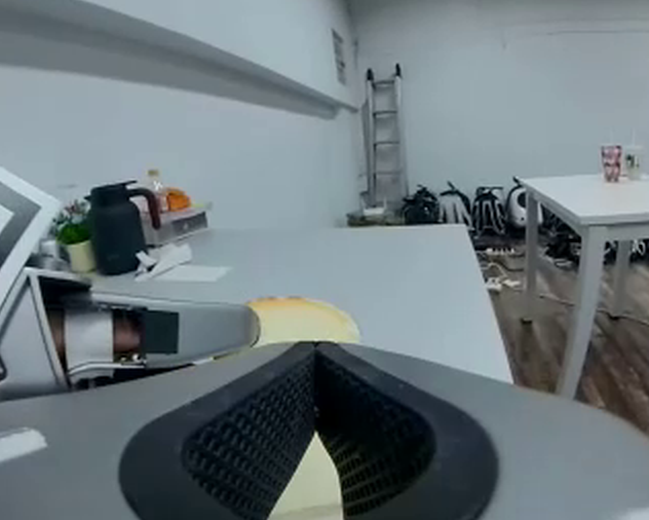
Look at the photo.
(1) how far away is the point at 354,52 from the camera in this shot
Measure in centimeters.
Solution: Around 300cm.
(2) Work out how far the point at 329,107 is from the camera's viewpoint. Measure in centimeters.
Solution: Around 259cm.
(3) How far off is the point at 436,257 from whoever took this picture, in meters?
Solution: Around 0.61m.
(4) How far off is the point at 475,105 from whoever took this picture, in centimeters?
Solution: Around 282cm.
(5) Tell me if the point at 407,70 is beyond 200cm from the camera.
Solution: Yes.
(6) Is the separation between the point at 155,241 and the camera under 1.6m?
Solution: Yes.
